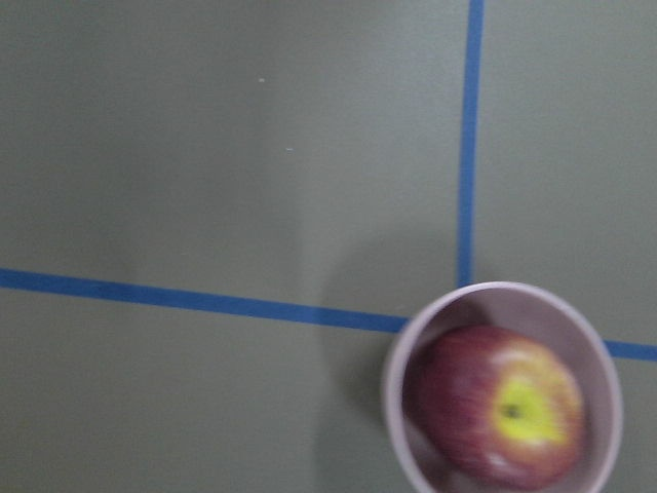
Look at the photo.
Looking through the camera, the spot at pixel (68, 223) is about 261 mm away.
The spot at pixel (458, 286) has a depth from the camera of 289 mm.
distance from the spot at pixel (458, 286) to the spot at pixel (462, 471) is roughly 103 mm
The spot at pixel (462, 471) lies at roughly 242 mm from the camera.
